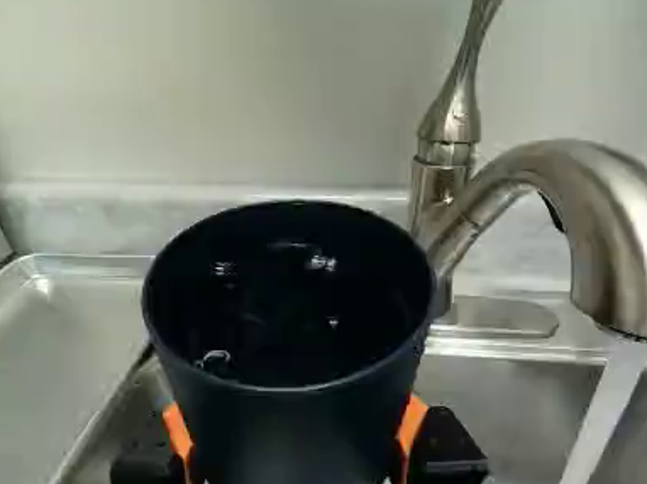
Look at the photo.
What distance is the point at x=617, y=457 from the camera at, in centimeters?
38.9 centimeters

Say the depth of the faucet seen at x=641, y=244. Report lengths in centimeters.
15.6 centimeters

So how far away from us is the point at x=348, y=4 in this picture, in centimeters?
40.0 centimeters

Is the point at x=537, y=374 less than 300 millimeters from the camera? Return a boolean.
False

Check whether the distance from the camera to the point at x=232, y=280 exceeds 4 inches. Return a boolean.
True

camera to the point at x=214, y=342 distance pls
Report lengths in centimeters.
13.4 centimeters

